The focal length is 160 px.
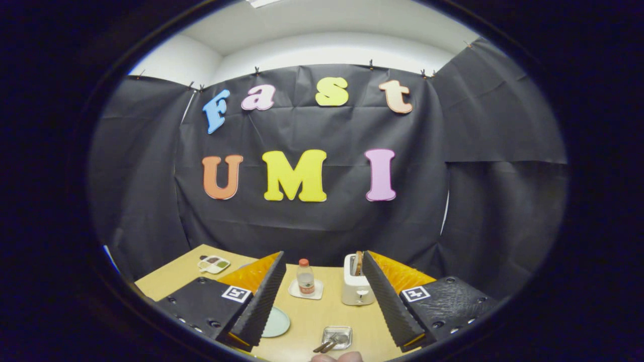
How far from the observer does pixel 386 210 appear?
2.597ft

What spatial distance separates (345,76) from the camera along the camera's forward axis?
803 millimetres

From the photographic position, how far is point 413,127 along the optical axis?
2.413 ft

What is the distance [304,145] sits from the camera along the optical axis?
2.692 ft

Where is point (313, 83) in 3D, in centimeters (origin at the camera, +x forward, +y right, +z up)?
(81.1, -8.1, 71.8)

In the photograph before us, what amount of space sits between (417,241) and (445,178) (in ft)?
1.411

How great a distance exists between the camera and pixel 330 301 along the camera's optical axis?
0.439 meters

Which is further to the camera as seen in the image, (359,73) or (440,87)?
(359,73)

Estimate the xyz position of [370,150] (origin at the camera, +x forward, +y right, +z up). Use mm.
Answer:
(791, 221, 201)

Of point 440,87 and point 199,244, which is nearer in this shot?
point 440,87

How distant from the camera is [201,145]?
838 mm

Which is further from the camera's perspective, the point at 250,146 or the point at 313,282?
the point at 250,146

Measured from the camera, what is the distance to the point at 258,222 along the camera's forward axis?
835 millimetres

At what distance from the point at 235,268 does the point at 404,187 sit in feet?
3.263

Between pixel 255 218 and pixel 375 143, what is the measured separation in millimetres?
807

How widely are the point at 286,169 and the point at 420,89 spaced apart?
1.009 m

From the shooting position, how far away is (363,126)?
31.54 inches
